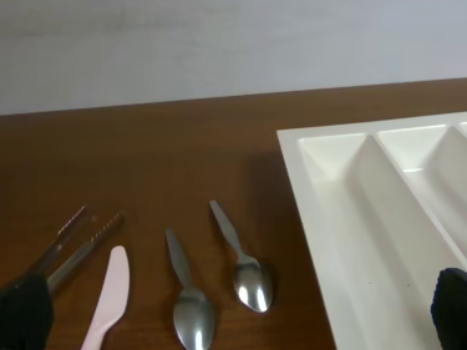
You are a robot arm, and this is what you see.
Query: would 8in of forward travel leave the gripper short of the spoon at (250, 274)
True or false?
Result: False.
Query: How much left-right adjustment before the fingers are lined up with the pink knife?
Result: Left 3.9in.
Query: Vertical misalignment, gripper frame, to the pink knife: how much and which way?
Result: Down 6.5in.
